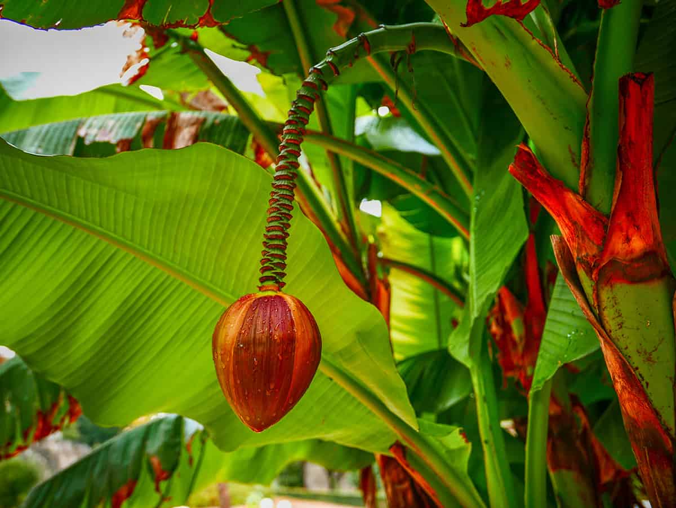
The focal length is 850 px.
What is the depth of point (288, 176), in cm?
118.6
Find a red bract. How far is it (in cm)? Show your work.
Pixel: (265, 356)
Opposite edges: (256, 430), (274, 292)
Apparent size = √((274 − 256)² + (430 − 292)²) = 139 px
Real size ≈ 19.3 cm
Distance from the camera = focal length × real size ÷ apparent size = 850 × 19.3 ÷ 139 = 118.0 cm
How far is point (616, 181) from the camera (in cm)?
137.2
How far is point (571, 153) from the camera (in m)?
1.43
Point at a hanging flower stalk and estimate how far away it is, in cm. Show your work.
Pixel: (276, 317)
Opposite edges: (239, 415), (368, 33)
Apparent size = √((368 − 239)² + (415 − 33)²) = 403 px
Real size ≈ 56.2 cm
Distance from the camera = focal length × real size ÷ apparent size = 850 × 56.2 ÷ 403 = 118.5 cm
